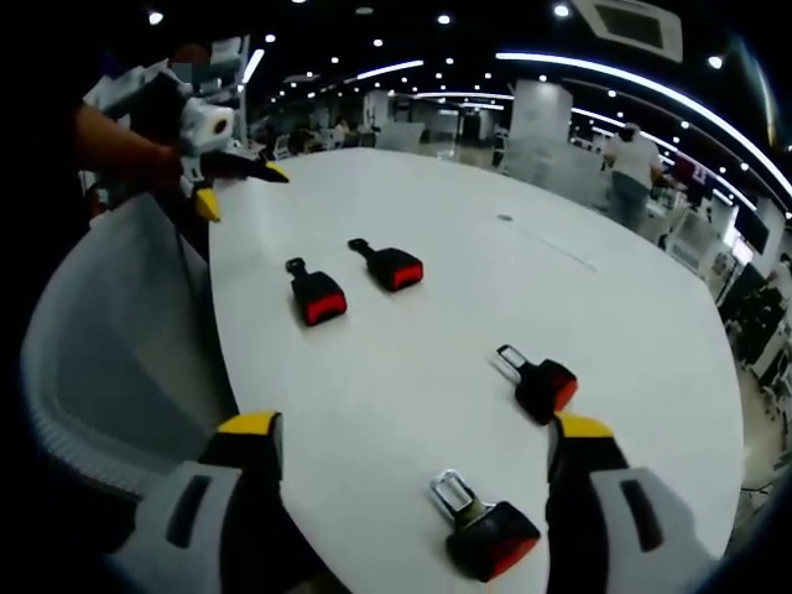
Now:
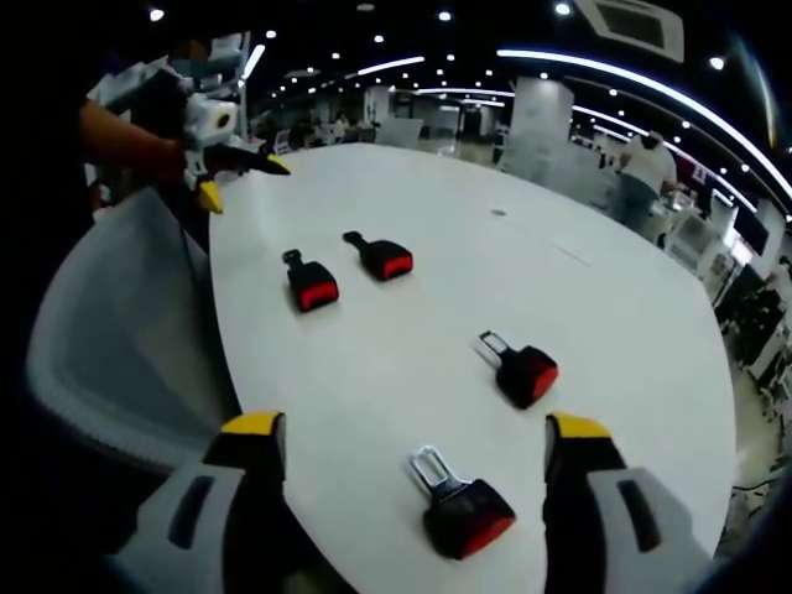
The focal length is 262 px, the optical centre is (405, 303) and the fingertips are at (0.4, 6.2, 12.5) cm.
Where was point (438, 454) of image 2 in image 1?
[460, 478]
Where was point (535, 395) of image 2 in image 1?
[556, 410]
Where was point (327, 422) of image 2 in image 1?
[340, 443]
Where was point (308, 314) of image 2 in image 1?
[315, 328]
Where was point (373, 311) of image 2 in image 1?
[382, 323]
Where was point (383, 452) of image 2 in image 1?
[398, 471]
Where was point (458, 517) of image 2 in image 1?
[482, 540]
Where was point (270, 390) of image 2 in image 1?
[277, 408]
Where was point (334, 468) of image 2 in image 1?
[350, 493]
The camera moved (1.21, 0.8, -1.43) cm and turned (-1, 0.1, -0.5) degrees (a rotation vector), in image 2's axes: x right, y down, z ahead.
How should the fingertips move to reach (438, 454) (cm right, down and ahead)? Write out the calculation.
In image 1: (460, 478)
Lens distortion: too large to triangulate
Estimated depth ≈ 16.8 cm
Right of the camera ≈ 2.4 cm
Down from the camera ≈ 11.1 cm
Offset = (right, down, depth) − fingertips = (2.4, 11.1, 16.8) − (0.4, 6.2, 12.5) = (2.0, 4.9, 4.3) cm
If I closed now, would that point be between the fingertips? no
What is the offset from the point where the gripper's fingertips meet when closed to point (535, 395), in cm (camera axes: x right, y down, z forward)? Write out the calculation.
In image 1: (556, 410)
Lens distortion: too large to triangulate
Estimated depth ≈ 19.4 cm
Right of the camera ≈ 11.1 cm
Down from the camera ≈ 7.9 cm
Offset = (right, down, depth) − fingertips = (11.1, 7.9, 19.4) − (0.4, 6.2, 12.5) = (10.7, 1.7, 6.9) cm
If I closed now, would that point be between the fingertips? no
